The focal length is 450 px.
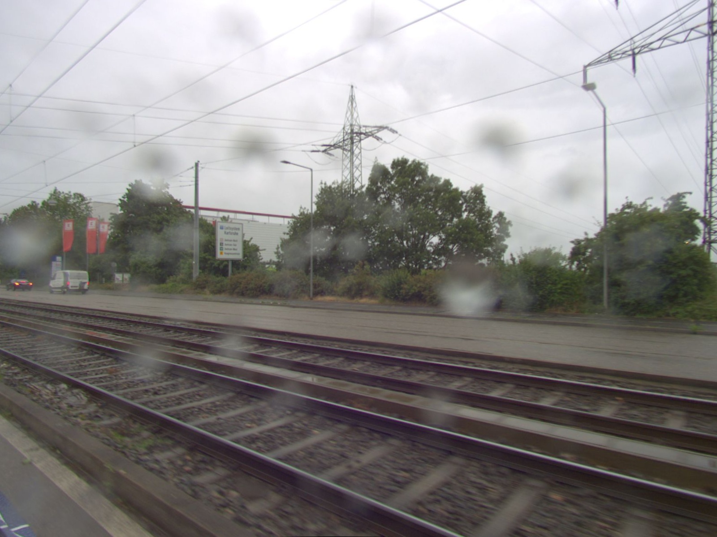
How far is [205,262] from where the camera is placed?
4413 cm

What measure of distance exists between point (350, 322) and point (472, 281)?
8.34 m

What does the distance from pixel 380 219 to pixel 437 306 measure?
1092 cm

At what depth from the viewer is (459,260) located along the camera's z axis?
3669 centimetres

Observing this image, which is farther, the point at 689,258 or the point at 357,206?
the point at 357,206

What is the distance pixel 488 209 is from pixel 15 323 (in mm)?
30413

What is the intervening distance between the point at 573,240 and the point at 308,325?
484 inches

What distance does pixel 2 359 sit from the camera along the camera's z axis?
819 centimetres

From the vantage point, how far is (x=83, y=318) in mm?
17711

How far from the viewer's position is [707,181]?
30.5 meters

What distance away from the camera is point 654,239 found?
17.4 metres

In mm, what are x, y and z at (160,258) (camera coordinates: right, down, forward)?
(-22825, -1148, 50420)

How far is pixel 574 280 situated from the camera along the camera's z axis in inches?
788

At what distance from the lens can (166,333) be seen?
522 inches

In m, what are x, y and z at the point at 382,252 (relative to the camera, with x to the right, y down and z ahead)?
(1.70, -1.10, 31.77)

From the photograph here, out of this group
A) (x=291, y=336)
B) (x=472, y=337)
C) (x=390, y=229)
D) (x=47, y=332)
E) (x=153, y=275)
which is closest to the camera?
(x=291, y=336)

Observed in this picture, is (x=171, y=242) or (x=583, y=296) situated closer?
(x=583, y=296)

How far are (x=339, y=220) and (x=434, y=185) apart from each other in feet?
25.1

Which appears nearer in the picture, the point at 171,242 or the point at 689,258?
the point at 689,258

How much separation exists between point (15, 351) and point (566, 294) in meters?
19.8

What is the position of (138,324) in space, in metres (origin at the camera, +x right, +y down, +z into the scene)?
(-7.38, 1.84, 14.65)

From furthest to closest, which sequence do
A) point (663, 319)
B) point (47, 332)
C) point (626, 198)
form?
point (626, 198) → point (663, 319) → point (47, 332)

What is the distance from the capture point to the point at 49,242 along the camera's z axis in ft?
216
